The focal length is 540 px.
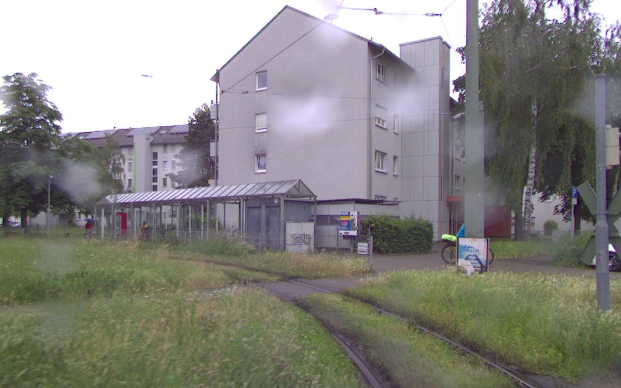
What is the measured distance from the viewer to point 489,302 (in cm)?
858

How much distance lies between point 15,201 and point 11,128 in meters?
6.17

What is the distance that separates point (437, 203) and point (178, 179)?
4092cm

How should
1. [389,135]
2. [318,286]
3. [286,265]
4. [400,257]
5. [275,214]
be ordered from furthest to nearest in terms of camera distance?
[389,135] > [275,214] > [400,257] > [286,265] > [318,286]

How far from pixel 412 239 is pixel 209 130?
47638 millimetres

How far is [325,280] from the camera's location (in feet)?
47.0

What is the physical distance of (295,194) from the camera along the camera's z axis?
24.3 m

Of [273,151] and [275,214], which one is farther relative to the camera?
[273,151]

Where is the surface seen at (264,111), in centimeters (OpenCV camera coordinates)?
(-305, -521, 3547)

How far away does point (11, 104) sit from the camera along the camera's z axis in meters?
40.3

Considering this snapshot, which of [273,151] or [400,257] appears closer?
[400,257]

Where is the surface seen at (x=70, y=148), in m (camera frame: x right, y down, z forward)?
(-19.19, -3.60, 41.09)

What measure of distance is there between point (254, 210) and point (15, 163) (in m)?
22.1

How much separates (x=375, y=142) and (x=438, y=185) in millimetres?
5848

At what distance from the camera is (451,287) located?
394 inches

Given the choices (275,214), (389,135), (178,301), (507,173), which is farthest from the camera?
(389,135)

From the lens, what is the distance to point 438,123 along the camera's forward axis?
36.1 meters

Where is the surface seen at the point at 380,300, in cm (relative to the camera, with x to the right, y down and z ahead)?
(133, 198, 1058)

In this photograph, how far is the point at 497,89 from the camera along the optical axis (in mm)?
24310

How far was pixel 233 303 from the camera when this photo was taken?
23.8 feet

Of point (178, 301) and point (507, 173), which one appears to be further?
point (507, 173)

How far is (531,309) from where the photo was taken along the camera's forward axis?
7692 mm

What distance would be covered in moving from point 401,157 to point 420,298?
27.6 m
